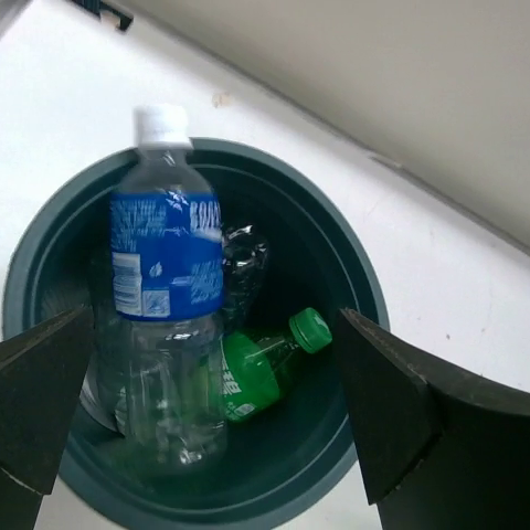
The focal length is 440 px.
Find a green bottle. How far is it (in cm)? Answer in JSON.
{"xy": [263, 359], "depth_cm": 31.5}
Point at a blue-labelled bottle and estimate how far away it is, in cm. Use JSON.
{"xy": [165, 210], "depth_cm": 23.2}
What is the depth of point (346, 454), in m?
0.256
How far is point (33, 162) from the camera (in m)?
0.484
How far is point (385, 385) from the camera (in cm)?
9.9
